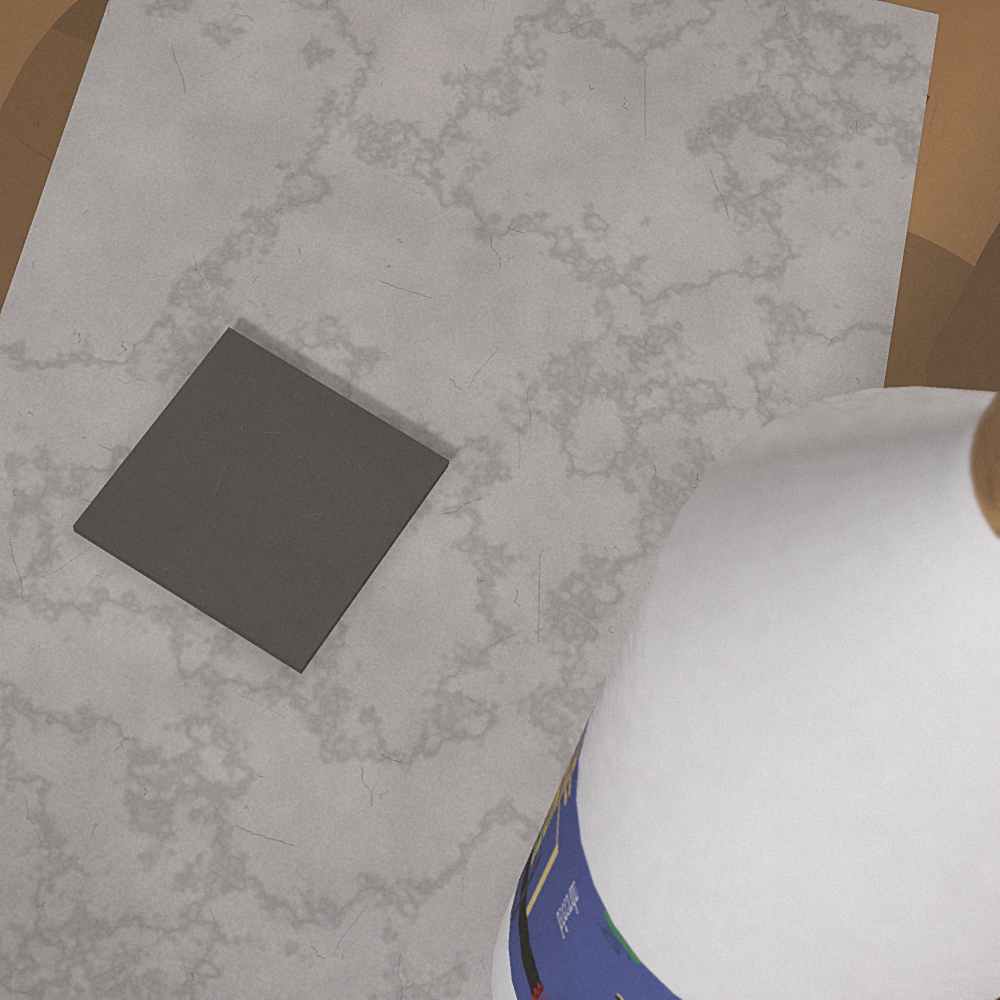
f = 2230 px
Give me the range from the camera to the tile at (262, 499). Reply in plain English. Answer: It's roughly 22.6 inches from the lens.
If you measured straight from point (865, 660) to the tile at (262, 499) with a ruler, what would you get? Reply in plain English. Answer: Just about 12.1 inches.
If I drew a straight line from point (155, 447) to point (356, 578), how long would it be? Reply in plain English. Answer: It comes to 2.5 inches.
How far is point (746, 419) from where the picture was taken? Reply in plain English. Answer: The depth is 23.7 inches.
